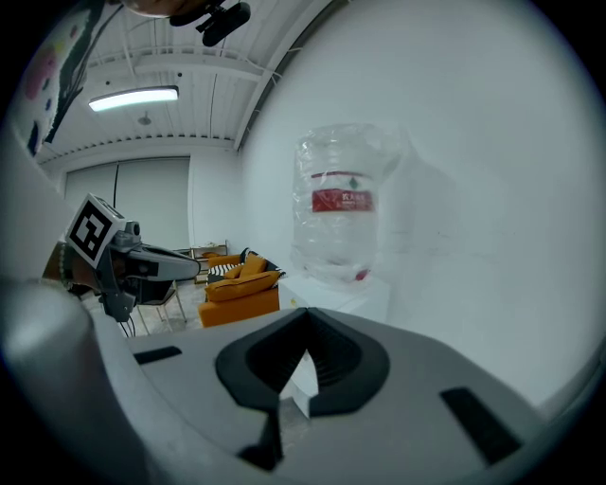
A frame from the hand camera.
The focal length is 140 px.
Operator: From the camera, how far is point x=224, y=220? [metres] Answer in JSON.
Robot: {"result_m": 2.763}
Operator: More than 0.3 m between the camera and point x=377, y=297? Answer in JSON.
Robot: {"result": true}
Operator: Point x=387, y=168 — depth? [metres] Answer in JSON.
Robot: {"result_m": 0.399}
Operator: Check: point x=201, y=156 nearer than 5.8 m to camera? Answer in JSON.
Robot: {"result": true}
